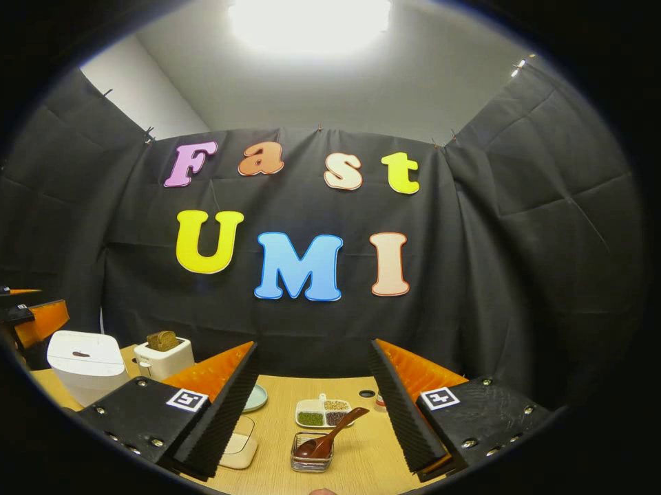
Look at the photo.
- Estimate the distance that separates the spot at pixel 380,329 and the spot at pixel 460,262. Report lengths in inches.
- About 19.0 inches
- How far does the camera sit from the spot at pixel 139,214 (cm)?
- About 78.1 centimeters
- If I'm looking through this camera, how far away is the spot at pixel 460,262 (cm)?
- About 86.5 centimeters
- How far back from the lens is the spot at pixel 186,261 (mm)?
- About 820 millimeters
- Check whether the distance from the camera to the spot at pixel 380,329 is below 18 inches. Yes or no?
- No
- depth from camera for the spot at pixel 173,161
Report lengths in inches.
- About 34.8 inches
